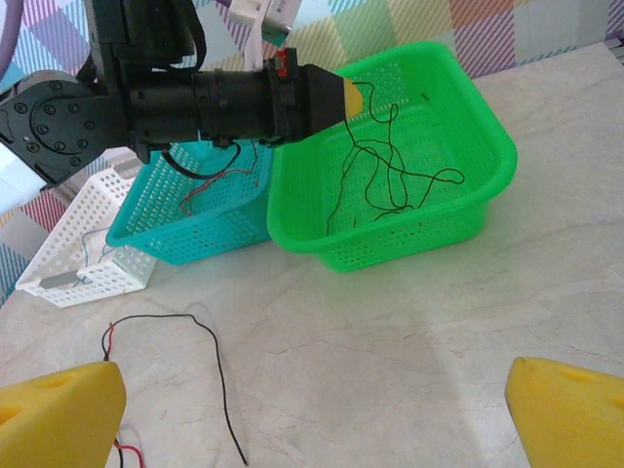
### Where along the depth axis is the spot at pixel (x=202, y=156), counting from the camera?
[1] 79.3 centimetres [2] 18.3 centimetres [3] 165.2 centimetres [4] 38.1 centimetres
[1]

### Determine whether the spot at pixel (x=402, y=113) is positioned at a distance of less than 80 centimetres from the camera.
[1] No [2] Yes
[2]

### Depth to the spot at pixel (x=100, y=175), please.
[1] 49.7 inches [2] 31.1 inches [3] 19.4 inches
[2]

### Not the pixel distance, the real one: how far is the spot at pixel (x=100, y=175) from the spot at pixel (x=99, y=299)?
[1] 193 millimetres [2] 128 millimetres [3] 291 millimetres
[3]

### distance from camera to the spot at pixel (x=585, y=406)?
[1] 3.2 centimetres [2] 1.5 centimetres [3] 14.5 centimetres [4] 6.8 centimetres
[4]

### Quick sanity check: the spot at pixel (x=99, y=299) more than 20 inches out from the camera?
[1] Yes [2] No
[1]

